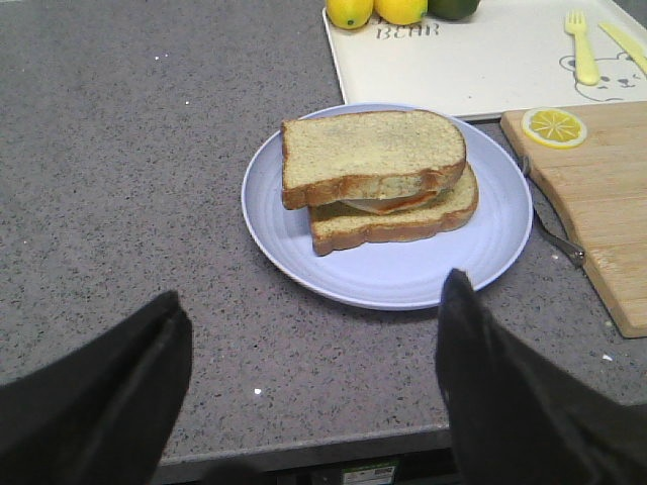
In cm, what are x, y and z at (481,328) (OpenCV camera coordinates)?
(3.0, 2.1, 9.4)

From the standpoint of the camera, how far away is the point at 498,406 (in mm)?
86

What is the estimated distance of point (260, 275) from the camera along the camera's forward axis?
37.4cm

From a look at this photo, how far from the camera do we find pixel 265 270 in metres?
0.377

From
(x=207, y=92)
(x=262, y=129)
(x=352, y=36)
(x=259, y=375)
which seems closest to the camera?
(x=259, y=375)

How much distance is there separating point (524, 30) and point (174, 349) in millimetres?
644

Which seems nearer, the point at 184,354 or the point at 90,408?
the point at 90,408

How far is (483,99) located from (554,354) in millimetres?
289

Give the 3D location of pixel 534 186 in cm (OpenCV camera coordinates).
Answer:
(18.2, -2.9, 43.3)

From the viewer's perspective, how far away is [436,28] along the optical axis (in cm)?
62.6

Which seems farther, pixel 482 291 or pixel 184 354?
pixel 482 291

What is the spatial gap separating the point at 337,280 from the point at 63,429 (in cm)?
30.2

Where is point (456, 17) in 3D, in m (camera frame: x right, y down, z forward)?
(0.165, -0.252, 0.622)

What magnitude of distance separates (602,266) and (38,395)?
37.3 centimetres

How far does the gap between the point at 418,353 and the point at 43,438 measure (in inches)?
11.47

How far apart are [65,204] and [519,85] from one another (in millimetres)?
464

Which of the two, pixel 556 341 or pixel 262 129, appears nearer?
pixel 556 341

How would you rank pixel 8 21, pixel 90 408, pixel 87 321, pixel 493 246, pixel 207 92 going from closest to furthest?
1. pixel 90 408
2. pixel 87 321
3. pixel 493 246
4. pixel 207 92
5. pixel 8 21

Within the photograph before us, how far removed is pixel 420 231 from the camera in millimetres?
384

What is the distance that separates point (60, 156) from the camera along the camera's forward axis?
46.9 centimetres

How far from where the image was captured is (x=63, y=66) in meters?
0.578

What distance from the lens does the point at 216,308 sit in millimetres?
354

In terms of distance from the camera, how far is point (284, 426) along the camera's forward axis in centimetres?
29.7
